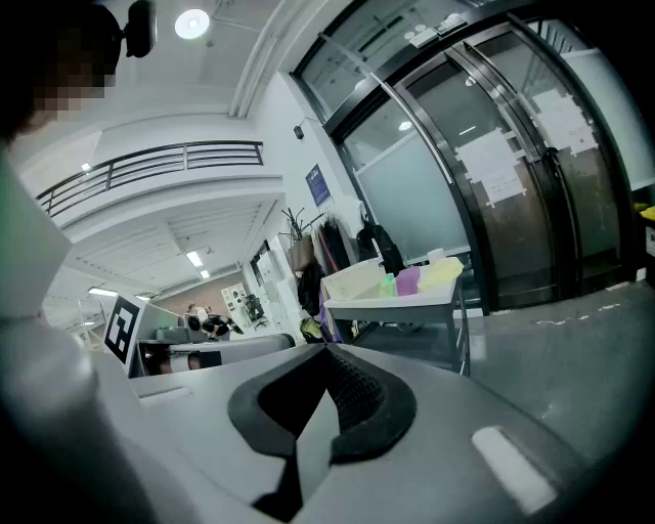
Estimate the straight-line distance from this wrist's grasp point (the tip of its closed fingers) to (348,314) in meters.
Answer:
0.76

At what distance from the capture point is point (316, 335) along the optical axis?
1904 mm

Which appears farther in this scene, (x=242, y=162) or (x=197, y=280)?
(x=197, y=280)

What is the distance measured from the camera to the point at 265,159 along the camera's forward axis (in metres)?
2.51

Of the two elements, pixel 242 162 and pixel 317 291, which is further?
pixel 242 162

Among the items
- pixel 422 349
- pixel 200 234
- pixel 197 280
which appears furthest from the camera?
pixel 197 280

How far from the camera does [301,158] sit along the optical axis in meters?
1.84

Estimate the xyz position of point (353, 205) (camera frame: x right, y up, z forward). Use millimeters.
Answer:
(239, 557, 1361)

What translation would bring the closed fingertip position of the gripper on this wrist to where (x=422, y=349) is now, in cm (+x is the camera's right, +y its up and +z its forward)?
(49.1, -37.5, 56.0)

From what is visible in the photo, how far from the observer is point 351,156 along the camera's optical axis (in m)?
1.76

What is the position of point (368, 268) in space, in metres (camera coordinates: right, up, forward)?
(0.236, -0.016, 0.868)

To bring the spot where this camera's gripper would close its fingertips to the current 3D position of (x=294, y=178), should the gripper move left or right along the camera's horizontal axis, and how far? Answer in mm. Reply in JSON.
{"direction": "left", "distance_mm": 484}

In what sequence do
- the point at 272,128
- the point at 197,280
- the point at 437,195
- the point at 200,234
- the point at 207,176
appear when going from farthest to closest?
the point at 197,280 → the point at 200,234 → the point at 272,128 → the point at 207,176 → the point at 437,195

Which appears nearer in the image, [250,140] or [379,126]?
[379,126]

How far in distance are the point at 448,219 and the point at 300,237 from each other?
1478 millimetres

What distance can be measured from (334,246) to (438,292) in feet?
3.61

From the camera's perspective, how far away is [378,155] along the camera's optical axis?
1495mm

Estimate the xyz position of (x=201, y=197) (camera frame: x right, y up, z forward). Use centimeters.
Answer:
(-164.4, 89.7, 159.4)

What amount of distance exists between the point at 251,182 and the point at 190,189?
863 mm

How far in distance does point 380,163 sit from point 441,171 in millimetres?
687

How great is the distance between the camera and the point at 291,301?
7.449 feet

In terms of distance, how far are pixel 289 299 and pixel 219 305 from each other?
400.5 centimetres

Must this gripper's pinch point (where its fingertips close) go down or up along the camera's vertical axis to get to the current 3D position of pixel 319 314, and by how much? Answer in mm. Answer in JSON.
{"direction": "down", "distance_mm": 481}

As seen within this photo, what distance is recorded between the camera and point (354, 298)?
81.3cm

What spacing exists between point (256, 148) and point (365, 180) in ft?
7.54

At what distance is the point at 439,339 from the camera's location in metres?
0.67

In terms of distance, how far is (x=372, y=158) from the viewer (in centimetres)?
157.3
